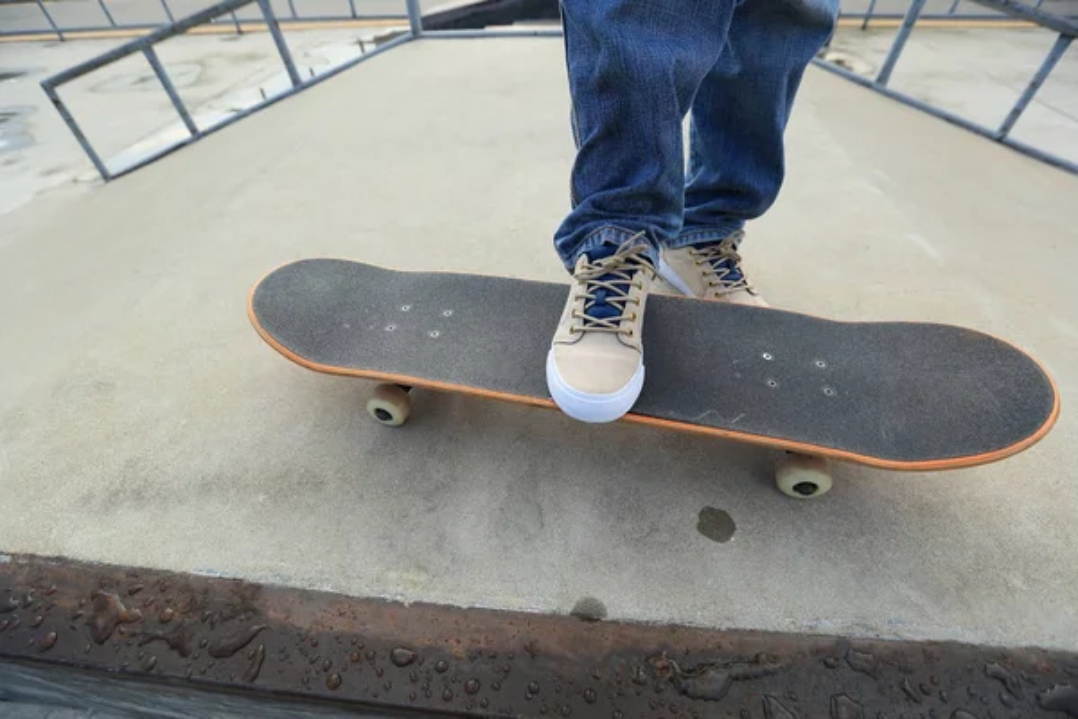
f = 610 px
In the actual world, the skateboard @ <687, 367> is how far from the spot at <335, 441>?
Straight line: 371 mm.
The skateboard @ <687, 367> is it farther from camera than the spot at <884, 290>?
No
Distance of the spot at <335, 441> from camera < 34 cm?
No
